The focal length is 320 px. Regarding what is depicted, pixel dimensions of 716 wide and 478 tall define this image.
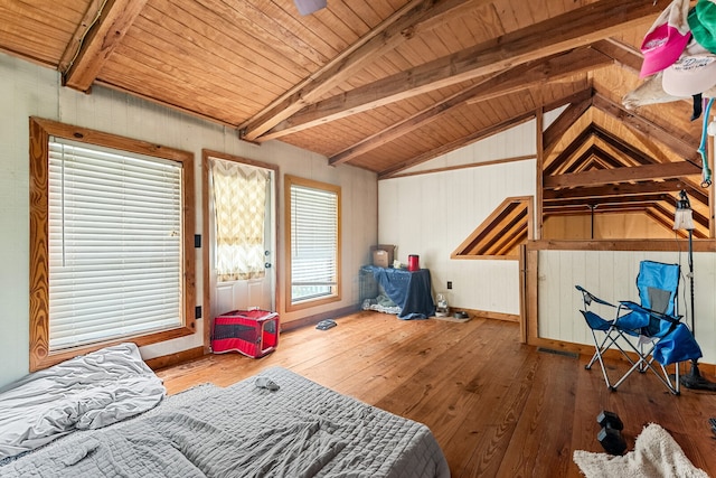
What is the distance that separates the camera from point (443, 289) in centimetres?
516

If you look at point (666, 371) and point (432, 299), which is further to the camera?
point (432, 299)

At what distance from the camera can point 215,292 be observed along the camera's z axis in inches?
134

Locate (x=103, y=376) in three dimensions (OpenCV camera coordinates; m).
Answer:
(-1.92, 1.04, 2.40)

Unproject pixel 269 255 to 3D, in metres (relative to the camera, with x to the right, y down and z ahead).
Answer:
(-1.12, 0.21, 3.99)

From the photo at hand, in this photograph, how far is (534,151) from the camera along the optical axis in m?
4.41

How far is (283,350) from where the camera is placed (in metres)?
3.39

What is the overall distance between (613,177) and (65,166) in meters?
5.21

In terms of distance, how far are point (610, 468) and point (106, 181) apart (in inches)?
152

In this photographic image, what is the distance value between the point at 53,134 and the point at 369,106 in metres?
2.53

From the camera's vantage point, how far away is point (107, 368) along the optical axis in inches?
96.6

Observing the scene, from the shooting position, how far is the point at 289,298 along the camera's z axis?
4172mm

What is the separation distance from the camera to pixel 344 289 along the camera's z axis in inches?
201

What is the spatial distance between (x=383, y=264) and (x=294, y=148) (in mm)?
2404

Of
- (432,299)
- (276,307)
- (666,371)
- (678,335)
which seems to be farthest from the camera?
(432,299)

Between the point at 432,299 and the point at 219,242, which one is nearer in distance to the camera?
the point at 219,242

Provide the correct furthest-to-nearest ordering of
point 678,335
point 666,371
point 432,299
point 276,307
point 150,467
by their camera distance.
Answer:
point 432,299 → point 276,307 → point 666,371 → point 678,335 → point 150,467

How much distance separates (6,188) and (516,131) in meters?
5.40

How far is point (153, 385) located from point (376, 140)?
144 inches

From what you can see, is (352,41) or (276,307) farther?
(276,307)

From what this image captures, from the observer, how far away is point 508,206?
4641 millimetres

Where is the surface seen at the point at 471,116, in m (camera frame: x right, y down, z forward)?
(1.55, -1.66, 4.34)

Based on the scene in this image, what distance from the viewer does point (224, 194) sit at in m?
3.46
